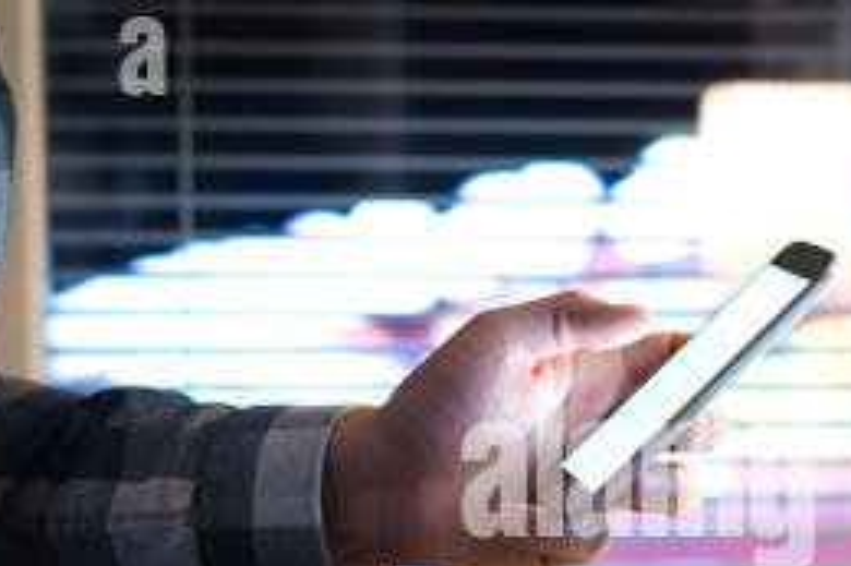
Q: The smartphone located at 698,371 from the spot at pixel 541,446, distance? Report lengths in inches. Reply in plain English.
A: About 4.9 inches apart.
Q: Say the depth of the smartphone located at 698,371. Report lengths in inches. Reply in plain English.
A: Estimated at 36.5 inches.
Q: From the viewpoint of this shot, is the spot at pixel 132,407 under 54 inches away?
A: yes
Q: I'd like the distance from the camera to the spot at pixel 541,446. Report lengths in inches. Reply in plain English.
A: 40.7 inches, roughly.
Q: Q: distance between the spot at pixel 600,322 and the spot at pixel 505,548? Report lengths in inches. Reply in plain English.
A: About 3.9 inches.
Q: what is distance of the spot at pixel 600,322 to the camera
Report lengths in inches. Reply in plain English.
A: It's roughly 38.7 inches from the lens.
